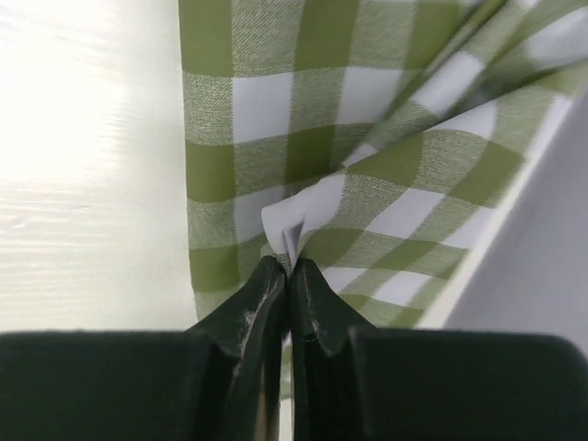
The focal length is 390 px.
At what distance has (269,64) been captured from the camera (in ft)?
0.460

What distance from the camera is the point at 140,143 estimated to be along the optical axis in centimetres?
15.7

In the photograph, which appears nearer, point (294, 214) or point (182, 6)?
point (182, 6)

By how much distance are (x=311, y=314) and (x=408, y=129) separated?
11.8cm

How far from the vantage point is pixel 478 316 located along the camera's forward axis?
30.5 cm

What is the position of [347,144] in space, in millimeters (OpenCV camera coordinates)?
(25, -35, 177)

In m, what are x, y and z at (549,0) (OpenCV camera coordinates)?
(0.111, -0.096, 0.165)

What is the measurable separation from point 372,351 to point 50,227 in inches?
6.80

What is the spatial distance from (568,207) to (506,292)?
76 millimetres

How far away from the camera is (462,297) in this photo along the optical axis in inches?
12.35

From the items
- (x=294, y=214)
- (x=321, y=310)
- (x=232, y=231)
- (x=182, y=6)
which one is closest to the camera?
(x=321, y=310)

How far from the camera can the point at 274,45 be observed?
13.7cm

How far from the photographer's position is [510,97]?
171 mm

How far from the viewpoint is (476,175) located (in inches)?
6.94

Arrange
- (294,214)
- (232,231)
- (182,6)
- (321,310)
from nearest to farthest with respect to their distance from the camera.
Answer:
(321,310) < (182,6) < (294,214) < (232,231)

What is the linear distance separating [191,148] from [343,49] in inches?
2.81

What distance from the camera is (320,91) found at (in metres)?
0.158

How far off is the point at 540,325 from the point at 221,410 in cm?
28.6

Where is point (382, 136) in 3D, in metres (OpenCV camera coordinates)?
(0.040, -0.038, 0.175)

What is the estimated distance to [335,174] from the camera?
0.157m

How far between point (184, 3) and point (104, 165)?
71 millimetres

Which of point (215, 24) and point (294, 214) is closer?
point (215, 24)

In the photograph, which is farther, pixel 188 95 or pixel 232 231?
pixel 232 231
